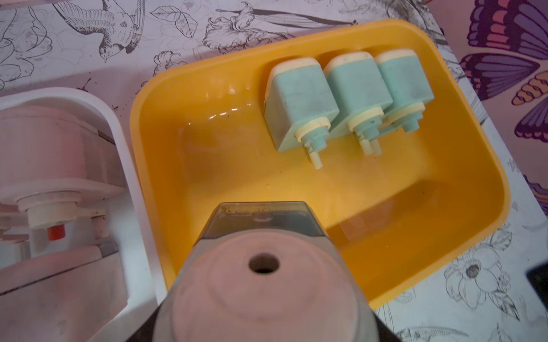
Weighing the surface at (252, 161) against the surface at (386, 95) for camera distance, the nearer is the surface at (386, 95).
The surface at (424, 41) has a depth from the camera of 22.0 cm.
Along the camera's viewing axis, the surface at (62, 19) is 23.1 cm out.
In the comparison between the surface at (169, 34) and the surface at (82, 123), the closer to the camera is the surface at (82, 123).
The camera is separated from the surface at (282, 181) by 23.5 cm.
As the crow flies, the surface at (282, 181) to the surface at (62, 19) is 32.2 cm.
